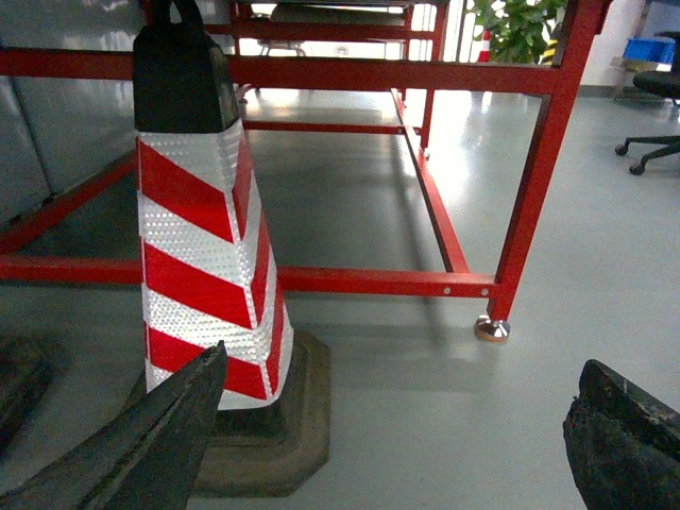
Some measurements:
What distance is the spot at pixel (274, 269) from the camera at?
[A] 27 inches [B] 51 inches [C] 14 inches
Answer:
A
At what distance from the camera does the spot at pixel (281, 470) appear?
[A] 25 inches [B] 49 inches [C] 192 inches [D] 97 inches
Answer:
A
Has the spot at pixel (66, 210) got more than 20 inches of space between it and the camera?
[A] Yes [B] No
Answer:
A
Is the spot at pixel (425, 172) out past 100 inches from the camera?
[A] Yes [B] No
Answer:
B
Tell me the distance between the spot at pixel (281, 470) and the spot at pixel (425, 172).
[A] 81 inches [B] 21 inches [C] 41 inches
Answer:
C
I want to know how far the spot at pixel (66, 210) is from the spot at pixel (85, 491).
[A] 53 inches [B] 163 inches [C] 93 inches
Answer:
A
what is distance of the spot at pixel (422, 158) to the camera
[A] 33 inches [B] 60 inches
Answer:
B
